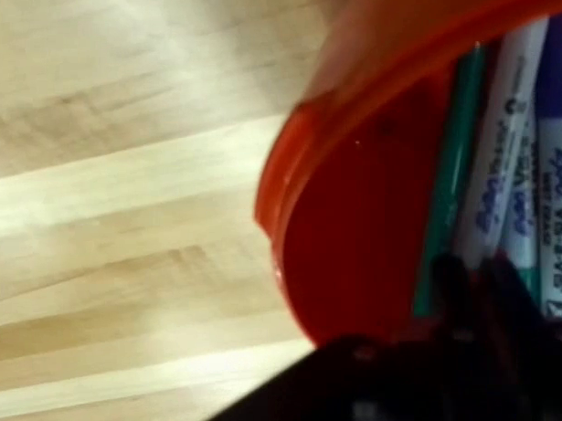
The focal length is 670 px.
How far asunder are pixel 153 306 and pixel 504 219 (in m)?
0.179

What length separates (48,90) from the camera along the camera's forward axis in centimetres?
20.9

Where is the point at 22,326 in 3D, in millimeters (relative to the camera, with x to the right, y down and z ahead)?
(-112, 51, 306)

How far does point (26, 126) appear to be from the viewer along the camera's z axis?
22.0 centimetres

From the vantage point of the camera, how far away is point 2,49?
200 millimetres

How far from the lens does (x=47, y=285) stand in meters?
0.282

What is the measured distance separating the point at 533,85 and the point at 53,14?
0.128 meters

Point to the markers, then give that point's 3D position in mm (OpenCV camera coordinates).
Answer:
(561, 194), at (66, -4, 152)

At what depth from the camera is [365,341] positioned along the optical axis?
0.387 feet

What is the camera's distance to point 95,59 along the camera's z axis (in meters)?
0.200

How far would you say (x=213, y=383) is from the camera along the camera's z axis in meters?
0.344

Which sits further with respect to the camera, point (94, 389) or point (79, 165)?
point (94, 389)

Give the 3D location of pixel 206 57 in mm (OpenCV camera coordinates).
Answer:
(-21, -44, 198)

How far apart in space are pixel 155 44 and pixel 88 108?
0.033m

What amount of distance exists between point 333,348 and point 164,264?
0.161 m

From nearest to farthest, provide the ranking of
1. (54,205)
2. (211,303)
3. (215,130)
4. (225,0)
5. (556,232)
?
(556,232), (225,0), (215,130), (54,205), (211,303)

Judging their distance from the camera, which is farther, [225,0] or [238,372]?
[238,372]

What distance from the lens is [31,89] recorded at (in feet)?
0.685
